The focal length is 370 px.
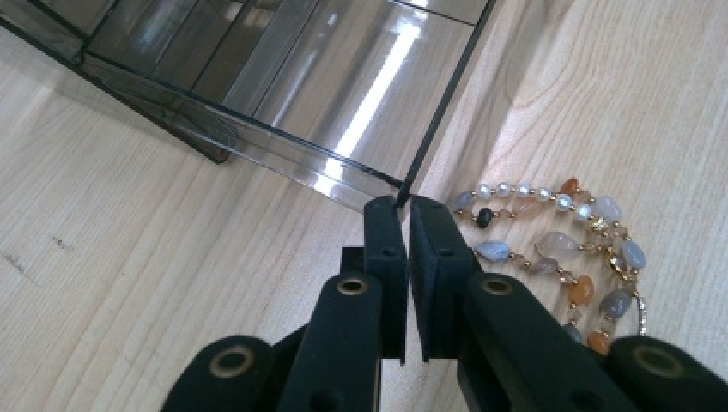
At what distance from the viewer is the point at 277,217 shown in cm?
15.9

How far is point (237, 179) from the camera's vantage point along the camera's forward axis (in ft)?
0.554

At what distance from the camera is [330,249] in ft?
0.492

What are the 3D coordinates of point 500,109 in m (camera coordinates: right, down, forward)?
(0.055, -0.040, 0.151)

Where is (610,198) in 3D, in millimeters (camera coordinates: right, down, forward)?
(86, -3, 129)

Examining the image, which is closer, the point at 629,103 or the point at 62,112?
the point at 629,103

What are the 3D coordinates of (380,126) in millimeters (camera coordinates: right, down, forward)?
(7, -35, 161)

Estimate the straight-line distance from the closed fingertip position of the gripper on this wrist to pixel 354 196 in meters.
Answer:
0.044

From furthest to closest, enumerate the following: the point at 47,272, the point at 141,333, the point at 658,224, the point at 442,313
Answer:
1. the point at 47,272
2. the point at 141,333
3. the point at 658,224
4. the point at 442,313

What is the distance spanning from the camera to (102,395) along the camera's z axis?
0.154 m

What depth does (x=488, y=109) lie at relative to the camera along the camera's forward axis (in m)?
0.152

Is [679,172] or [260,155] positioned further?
[260,155]

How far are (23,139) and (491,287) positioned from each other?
0.260 metres

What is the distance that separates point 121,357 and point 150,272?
0.121 feet

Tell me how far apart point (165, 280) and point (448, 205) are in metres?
0.125

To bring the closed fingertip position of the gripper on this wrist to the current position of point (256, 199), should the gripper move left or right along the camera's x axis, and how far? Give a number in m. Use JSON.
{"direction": "left", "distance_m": 0.057}

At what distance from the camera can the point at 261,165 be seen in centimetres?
16.8

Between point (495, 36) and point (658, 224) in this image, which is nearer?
point (658, 224)

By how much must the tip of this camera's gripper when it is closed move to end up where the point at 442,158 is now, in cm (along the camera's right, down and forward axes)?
(2.2, -2.7, 3.7)

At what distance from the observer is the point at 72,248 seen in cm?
17.8

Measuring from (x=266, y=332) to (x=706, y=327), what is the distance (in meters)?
0.150

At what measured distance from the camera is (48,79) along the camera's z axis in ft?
0.710

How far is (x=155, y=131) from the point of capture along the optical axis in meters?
0.188

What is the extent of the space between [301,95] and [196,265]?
0.090m

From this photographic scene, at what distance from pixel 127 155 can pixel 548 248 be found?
0.646 feet

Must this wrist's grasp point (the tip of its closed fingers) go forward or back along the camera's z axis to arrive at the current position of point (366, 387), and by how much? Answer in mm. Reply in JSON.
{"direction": "back", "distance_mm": 64}

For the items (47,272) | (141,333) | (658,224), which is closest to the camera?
(658,224)
